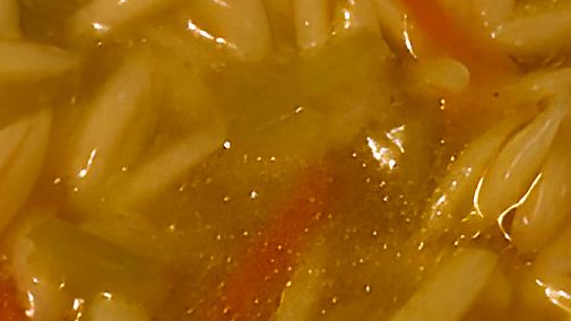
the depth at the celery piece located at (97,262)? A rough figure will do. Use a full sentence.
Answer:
From the viewpoint of this photo, the celery piece located at (97,262) is 14 centimeters away.
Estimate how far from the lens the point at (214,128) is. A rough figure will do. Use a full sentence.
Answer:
The depth of the point at (214,128) is 15 centimeters.
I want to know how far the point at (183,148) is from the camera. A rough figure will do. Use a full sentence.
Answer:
Measured from the camera, the point at (183,148) is 14 centimeters away.
